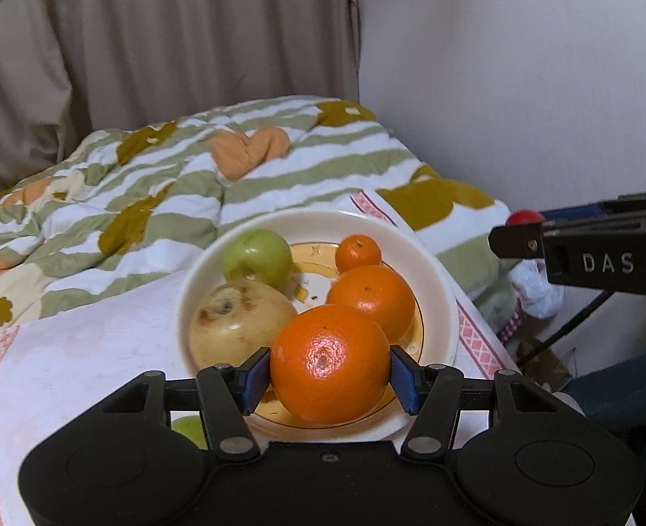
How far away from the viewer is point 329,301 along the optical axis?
0.208 meters

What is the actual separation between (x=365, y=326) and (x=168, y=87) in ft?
4.323

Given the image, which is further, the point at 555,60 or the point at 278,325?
the point at 555,60

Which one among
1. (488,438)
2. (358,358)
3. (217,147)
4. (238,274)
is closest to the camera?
(488,438)

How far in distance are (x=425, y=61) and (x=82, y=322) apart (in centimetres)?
100.0

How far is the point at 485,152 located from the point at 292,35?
2.989 feet

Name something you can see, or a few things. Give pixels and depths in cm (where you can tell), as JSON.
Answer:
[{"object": "green apple", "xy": [256, 252], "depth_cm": 22.3}, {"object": "small mandarin", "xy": [358, 252], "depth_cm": 24.5}, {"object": "yellowish blemished fruit", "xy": [237, 320], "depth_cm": 16.8}, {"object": "cream plate", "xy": [313, 215], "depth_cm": 28.1}, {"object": "red fruit", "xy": [524, 217]}, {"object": "rumpled striped blanket", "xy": [159, 188], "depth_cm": 68.4}]

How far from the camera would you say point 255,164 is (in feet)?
2.445

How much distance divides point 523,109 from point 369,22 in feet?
2.299

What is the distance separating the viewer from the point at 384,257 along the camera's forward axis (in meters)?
0.270

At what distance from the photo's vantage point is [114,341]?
0.226 m

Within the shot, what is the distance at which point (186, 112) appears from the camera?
113.1 cm

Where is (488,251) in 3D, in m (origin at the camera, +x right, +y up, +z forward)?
(0.255, 0.020, 0.446)

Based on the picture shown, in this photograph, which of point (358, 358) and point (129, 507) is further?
point (358, 358)

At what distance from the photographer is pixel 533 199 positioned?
0.622 meters

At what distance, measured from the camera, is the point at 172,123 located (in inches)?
37.91

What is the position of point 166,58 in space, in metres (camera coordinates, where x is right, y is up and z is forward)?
(-0.601, 0.791, 0.930)

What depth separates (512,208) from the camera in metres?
0.695
